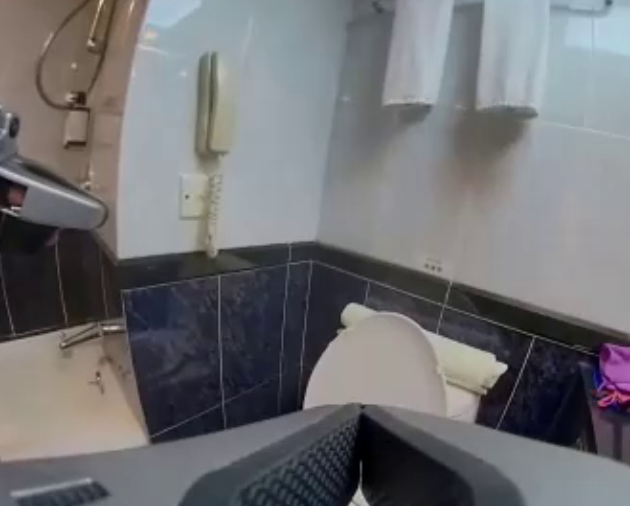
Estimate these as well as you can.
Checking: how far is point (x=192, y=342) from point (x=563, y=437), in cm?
Approximately 87.8 centimetres.
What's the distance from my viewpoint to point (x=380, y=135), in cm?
Maybe 75.4 centimetres.
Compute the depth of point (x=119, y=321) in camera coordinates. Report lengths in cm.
About 60.6 centimetres from the camera.
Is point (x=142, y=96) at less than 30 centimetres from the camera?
no
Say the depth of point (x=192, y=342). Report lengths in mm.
It's 704 millimetres away.
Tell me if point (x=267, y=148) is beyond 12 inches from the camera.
yes
